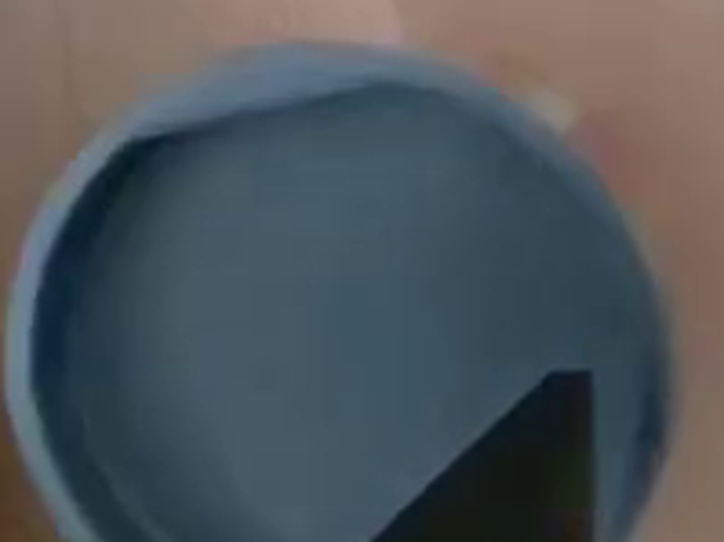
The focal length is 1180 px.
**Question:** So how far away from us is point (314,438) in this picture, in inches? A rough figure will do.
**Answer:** 5 in

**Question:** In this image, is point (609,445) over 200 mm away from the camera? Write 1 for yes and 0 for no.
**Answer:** 0

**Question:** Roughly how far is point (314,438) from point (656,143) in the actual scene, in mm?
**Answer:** 66 mm

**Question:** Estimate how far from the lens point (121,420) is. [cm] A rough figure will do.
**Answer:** 13 cm

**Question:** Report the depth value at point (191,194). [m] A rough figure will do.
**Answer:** 0.12 m

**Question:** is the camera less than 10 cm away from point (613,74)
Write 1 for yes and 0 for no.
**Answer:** 0

